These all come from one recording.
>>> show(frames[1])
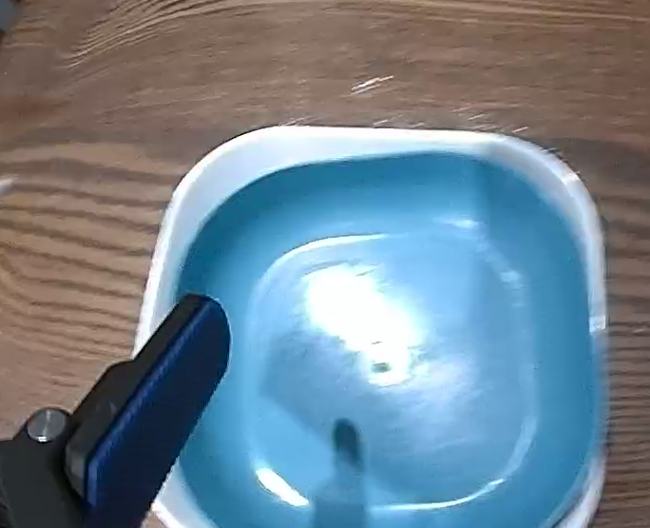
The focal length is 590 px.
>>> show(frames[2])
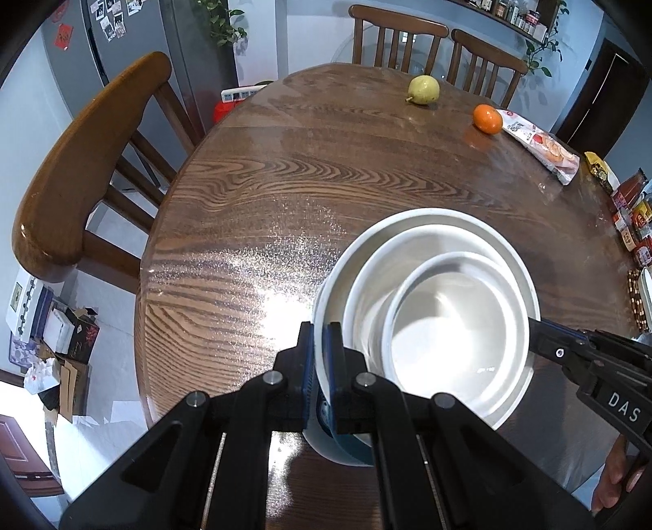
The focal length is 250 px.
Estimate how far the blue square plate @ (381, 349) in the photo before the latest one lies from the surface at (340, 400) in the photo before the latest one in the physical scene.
22mm
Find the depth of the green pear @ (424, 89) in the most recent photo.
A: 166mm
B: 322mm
B: 322mm
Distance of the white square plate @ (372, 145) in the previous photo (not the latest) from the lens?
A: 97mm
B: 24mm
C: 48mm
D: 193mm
D: 193mm
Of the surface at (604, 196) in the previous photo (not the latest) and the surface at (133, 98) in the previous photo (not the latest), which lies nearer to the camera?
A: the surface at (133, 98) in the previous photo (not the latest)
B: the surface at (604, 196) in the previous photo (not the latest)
B: the surface at (604, 196) in the previous photo (not the latest)
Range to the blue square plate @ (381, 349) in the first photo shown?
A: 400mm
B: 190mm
B: 190mm
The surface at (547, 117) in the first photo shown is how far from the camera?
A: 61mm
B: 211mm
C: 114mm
B: 211mm
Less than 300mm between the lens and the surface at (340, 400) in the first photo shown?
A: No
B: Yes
B: Yes
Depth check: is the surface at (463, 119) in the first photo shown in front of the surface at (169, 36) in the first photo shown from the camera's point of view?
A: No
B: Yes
B: Yes
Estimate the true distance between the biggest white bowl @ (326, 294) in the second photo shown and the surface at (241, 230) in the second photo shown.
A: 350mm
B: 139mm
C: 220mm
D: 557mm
B: 139mm
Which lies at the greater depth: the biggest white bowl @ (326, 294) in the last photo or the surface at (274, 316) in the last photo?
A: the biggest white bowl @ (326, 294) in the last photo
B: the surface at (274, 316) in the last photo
B: the surface at (274, 316) in the last photo
